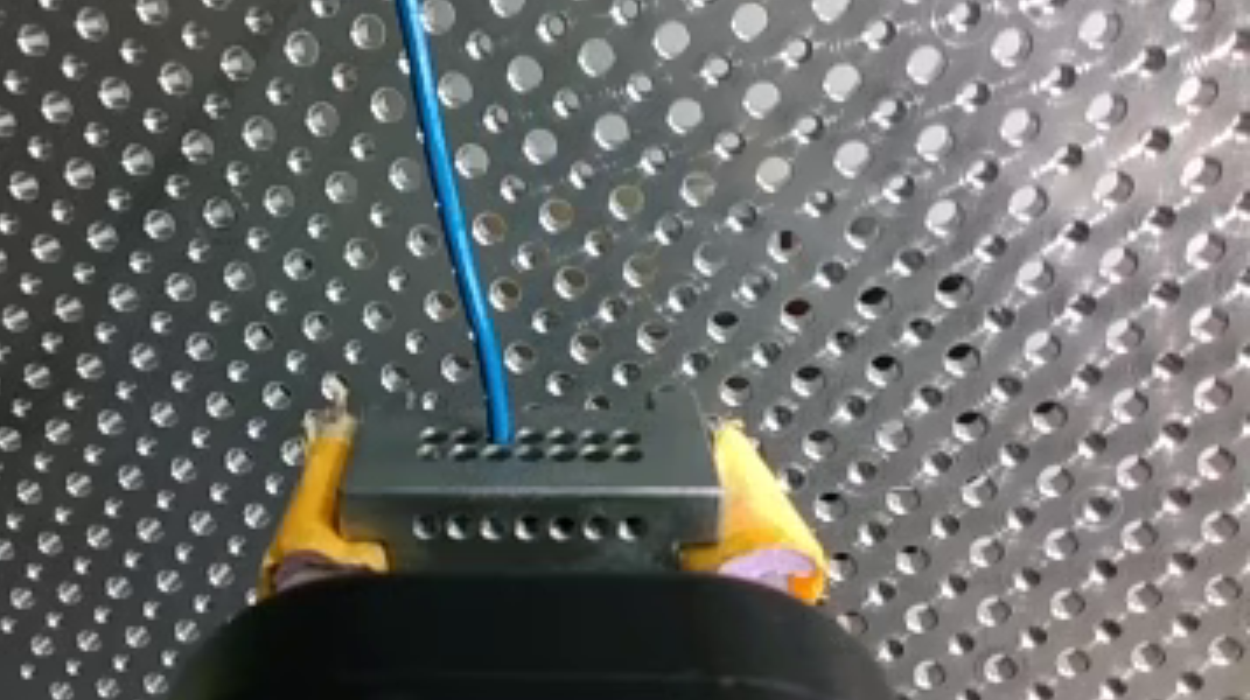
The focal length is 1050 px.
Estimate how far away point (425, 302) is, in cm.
31.2
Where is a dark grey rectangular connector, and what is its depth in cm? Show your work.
Location: (582, 498)
Edges: (340, 501), (717, 479)
Size in the image = sqrt((717 - 340)^2 + (501 - 479)^2) = 378 px
Real size: about 4.0 cm
Distance from the camera = focal length * real size / size in the image = 1050 * 4.0 / 378 = 11.1 cm
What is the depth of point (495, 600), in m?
0.08
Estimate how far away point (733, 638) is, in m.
0.08
